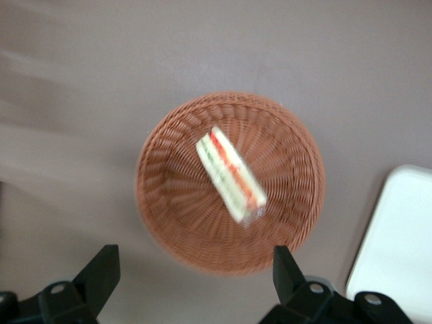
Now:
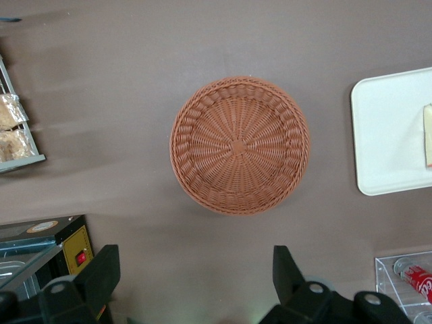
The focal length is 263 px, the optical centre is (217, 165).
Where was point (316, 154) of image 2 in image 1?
[316, 230]
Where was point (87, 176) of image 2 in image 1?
[24, 136]
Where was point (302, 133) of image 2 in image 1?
[313, 203]
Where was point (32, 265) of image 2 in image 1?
out of view
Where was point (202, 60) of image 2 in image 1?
[231, 59]
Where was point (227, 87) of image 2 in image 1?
[248, 107]
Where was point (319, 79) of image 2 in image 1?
[358, 146]
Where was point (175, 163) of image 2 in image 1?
[140, 172]
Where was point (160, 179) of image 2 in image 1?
[116, 179]
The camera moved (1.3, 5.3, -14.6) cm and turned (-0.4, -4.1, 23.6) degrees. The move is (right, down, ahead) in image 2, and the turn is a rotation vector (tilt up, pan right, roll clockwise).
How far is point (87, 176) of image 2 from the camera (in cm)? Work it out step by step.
In image 1: (24, 136)
Lens distortion: small
With the camera's turn undone = (24, 136) rotated by (0.4, 4.1, -23.6) degrees = (55, 208)
Shift in x = 55 - 87 = -32 px
Pixels from centre = 55 - 217 = -162 px
Depth = (focal length × move right - pixels from centre × move ahead) / shift = (263 × 1.3 - (-162) × (-14.6)) / (-32) = (341.9 - 2365.2) / (-32) = -2023.3 / (-32) = 63.2 cm
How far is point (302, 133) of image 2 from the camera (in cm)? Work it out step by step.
In image 1: (313, 203)
Lens distortion: small
With the camera's turn undone = (313, 203) rotated by (0.4, 4.1, -23.6) degrees = (342, 156)
Shift in x = 342 - 302 = 40 px
Pixels from centre = 342 - 217 = 125 px
Depth = (focal length × move right - pixels from centre × move ahead) / shift = (263 × 1.3 - 125 × (-14.6)) / 40 = (341.9 - (-1825)) / 40 = 2166.9 / 40 = 54.2 cm
